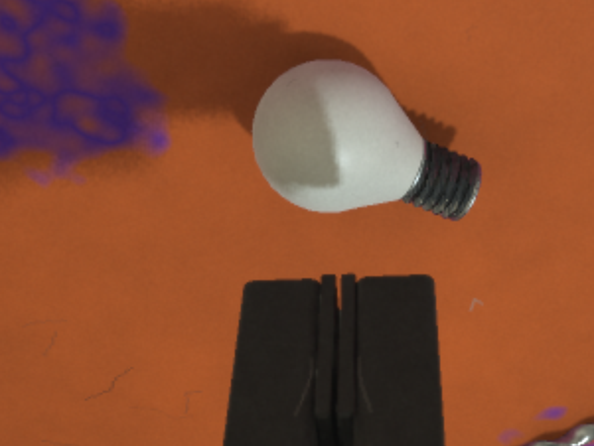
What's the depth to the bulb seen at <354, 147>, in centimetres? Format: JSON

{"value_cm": 19.8}

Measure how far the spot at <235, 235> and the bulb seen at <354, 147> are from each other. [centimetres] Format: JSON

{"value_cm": 6.0}

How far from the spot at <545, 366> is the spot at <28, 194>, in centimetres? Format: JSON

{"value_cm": 13.6}

